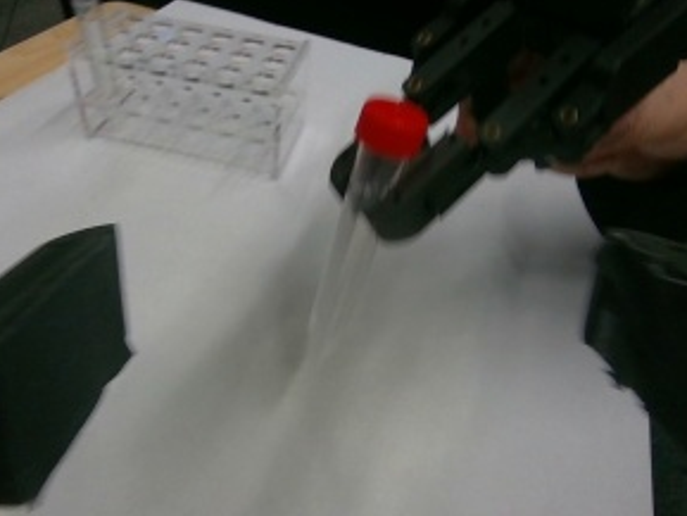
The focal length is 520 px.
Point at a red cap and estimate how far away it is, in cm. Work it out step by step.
Position in the image: (393, 127)
Opposite edges: (357, 128), (426, 128)
Size in pixels = 426 - 357 = 69 px
Actual size: about 2.1 cm
Depth = focal length * actual size / size in pixels = 520 * 2.1 / 69 = 15.8 cm
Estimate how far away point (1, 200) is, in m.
0.342
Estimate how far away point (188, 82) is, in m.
0.343
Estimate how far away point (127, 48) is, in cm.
36.5
